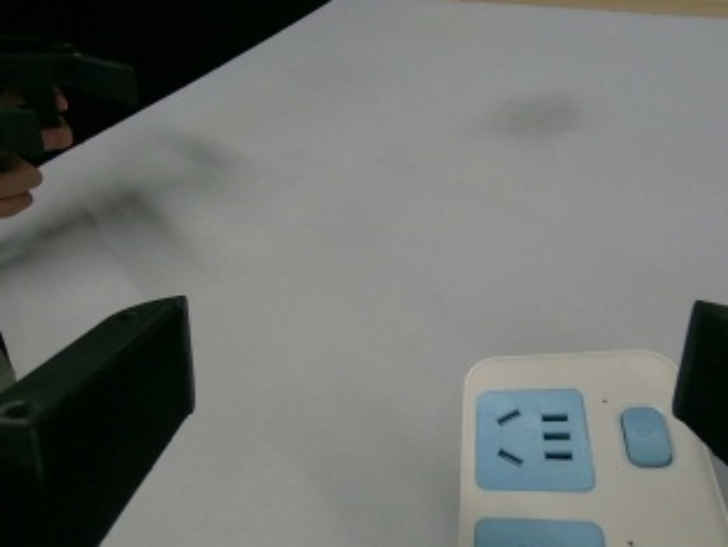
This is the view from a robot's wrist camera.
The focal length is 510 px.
<question>distance from the switch at x=643, y=436 to the surface at x=175, y=233 (millimetres)?</question>
<answer>roughly 319 mm</answer>
<question>how far away is the switch at x=643, y=436 from the camera in this shot
Answer in millimetres.</question>
<answer>roughly 145 mm</answer>
<question>What's the camera depth reading for the surface at x=215, y=117 (millimetres)?</question>
<answer>roughly 496 mm</answer>
<question>How far are the surface at x=536, y=168 and the surface at x=705, y=224 from each other (millimetres)?</question>
<answer>roughly 95 mm</answer>
<question>Depth reading at the surface at x=257, y=392 (millimetres)?</question>
<answer>roughly 242 mm</answer>
<question>what depth is the surface at x=536, y=168 at
Answer in millimetres.</question>
<answer>roughly 292 mm</answer>
<question>Report the depth value at the surface at x=664, y=61. Answer in millimetres.</question>
<answer>roughly 326 mm</answer>
<question>which of the surface at x=705, y=224 and the surface at x=175, y=233 does the camera see from farther away</question>
<answer>the surface at x=175, y=233</answer>
